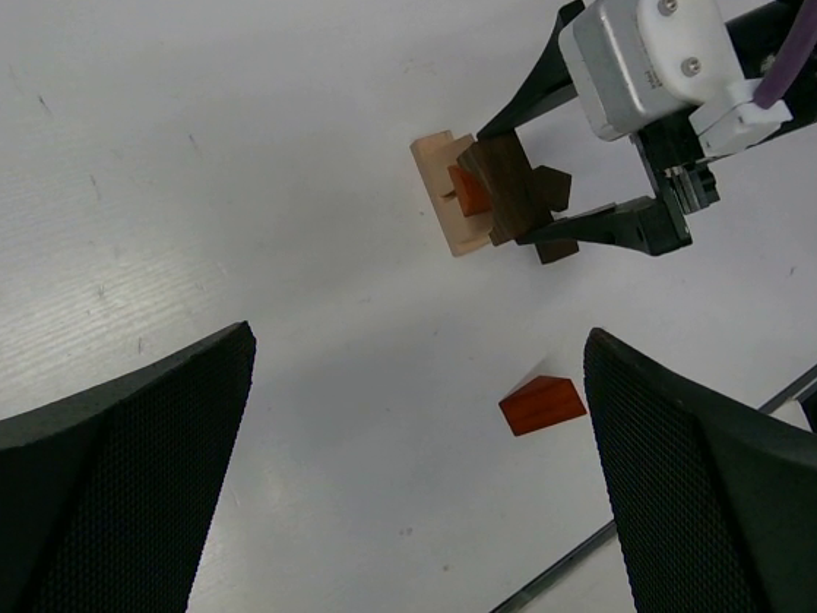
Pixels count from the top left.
Need depth of the small reddish-brown block located at <469, 190> from the camera.
~37.3 centimetres
How far apart sideways are the gripper tips and the small reddish-brown block located at <469, 190>, and in what direction?
2.4 centimetres right
